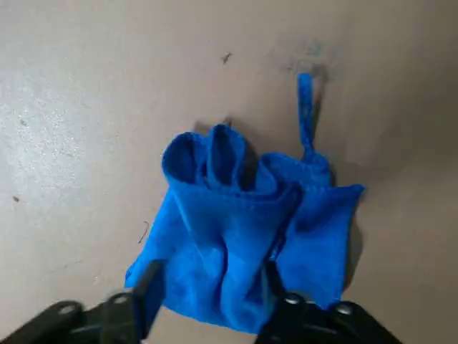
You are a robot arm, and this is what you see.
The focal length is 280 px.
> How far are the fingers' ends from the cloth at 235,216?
0.038m.
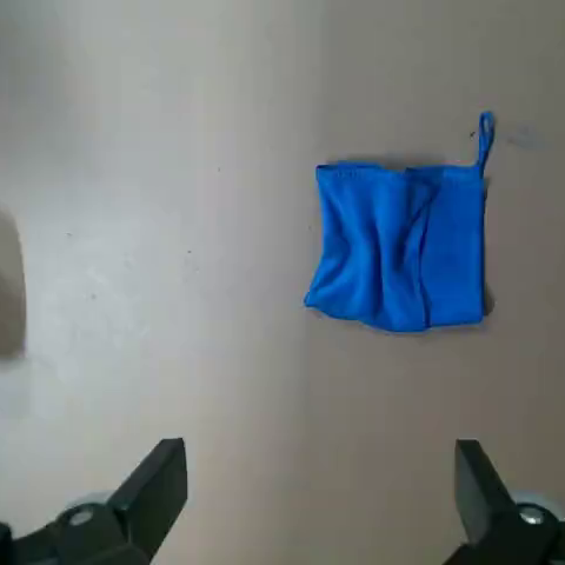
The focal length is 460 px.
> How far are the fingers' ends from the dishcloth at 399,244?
0.265m.
